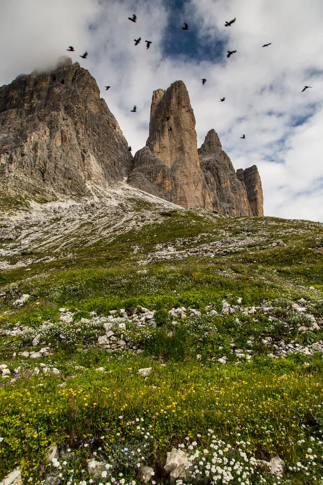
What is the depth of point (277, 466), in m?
4.041
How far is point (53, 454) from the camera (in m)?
4.148
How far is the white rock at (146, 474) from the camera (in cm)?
400.0
